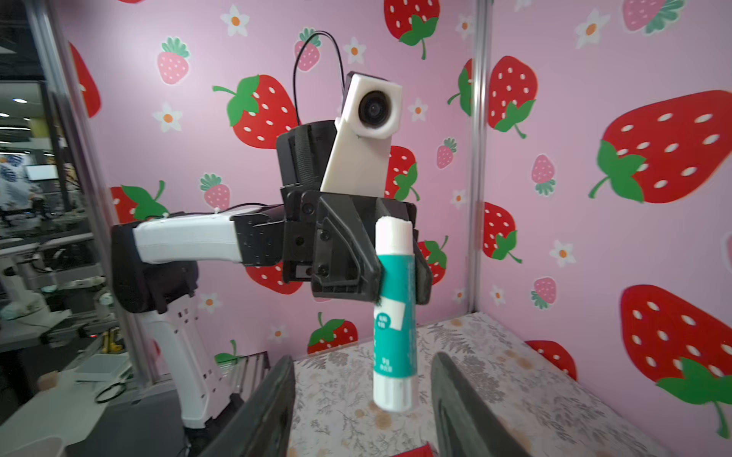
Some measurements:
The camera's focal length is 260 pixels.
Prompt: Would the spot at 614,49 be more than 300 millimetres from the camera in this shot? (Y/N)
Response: Y

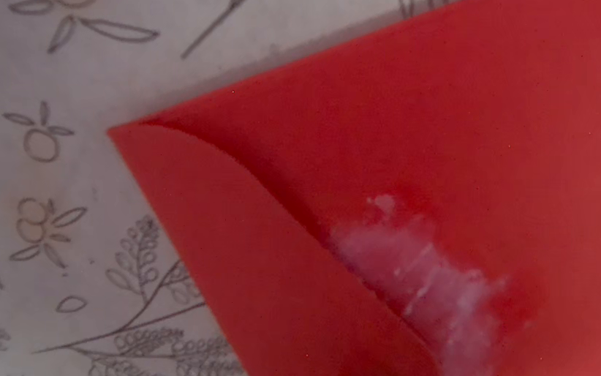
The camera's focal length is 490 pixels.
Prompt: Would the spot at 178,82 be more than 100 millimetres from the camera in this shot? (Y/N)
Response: N

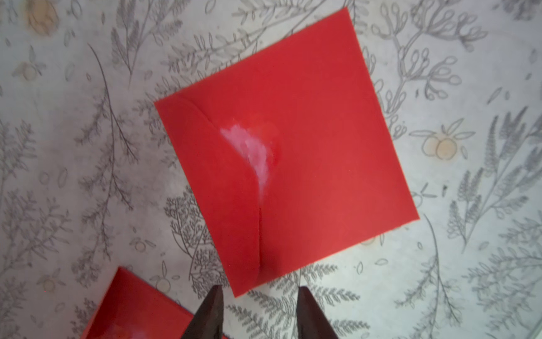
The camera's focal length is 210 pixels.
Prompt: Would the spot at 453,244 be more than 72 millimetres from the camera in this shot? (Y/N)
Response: Y

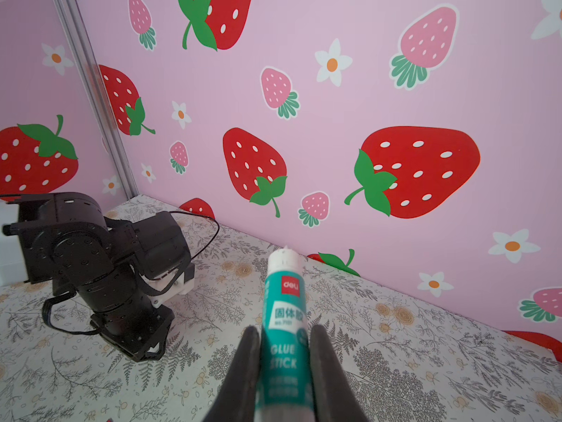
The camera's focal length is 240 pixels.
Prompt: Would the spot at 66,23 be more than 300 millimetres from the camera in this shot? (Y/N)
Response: Y

